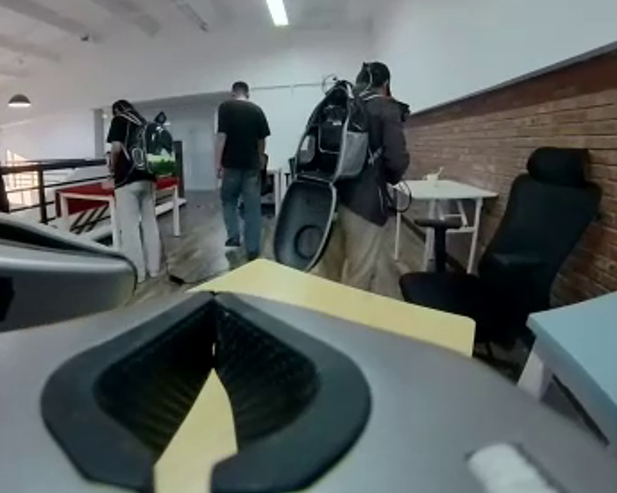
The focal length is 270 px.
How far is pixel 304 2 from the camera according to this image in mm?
2925

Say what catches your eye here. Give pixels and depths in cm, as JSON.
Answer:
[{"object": "table", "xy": [356, 308], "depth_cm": 66.0}]

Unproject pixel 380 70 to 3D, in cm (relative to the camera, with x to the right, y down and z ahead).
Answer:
(43.9, -89.5, 128.6)

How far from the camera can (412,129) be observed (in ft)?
10.441

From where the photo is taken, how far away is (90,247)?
0.109 meters

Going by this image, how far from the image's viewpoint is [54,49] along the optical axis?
9.448ft

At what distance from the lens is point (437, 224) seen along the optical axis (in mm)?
1364

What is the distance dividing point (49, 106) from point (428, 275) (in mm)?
7457

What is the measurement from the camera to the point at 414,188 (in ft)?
6.951

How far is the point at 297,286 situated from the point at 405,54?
317.3cm

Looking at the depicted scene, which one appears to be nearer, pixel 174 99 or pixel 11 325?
pixel 11 325

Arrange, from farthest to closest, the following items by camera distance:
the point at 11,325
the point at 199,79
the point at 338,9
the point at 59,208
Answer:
the point at 199,79 → the point at 338,9 → the point at 59,208 → the point at 11,325

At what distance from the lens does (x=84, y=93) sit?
3701mm

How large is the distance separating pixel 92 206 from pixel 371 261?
2647 millimetres

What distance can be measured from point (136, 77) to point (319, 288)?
540.8 cm

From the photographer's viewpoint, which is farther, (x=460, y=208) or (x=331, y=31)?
(x=331, y=31)

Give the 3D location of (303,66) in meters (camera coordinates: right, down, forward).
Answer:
(0.069, -2.906, 3.886)

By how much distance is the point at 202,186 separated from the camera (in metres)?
5.120
